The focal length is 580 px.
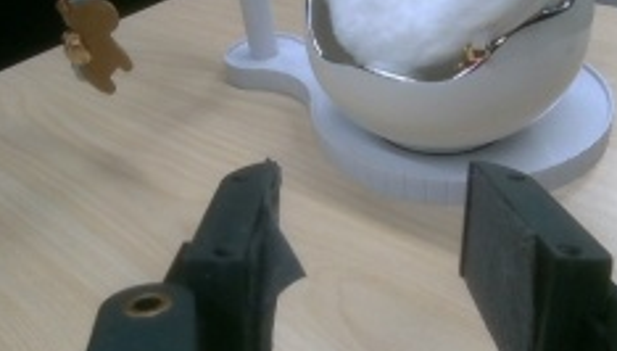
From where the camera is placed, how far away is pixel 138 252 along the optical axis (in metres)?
0.276

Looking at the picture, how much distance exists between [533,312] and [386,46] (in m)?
0.182

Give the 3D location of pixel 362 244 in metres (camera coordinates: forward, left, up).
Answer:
(0.262, -0.025, -0.031)

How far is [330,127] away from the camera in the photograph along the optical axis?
317 mm

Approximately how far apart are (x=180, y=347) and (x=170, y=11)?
1.692 ft

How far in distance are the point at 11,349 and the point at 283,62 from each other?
238mm

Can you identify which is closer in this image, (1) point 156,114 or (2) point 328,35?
(2) point 328,35

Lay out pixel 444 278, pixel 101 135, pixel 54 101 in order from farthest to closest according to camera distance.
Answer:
pixel 54 101 > pixel 101 135 > pixel 444 278

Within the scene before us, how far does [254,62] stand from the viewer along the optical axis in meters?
0.397

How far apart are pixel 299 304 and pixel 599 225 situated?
138mm

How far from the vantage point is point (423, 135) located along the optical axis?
0.841 feet

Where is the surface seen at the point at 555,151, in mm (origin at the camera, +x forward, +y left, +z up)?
(276, -120, 12)

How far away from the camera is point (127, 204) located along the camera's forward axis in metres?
0.307

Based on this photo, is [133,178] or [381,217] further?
[133,178]

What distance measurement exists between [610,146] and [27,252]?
0.303 metres

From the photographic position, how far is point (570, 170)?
0.274m

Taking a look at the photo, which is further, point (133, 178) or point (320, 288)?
point (133, 178)

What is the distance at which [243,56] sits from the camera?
0.405 metres

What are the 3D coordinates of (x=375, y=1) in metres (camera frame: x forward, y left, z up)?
(0.254, -0.030, 0.078)

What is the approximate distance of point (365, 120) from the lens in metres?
0.267

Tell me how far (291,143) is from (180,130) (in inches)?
2.96

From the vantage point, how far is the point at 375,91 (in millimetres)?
246

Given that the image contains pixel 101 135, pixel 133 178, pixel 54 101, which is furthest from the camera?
pixel 54 101
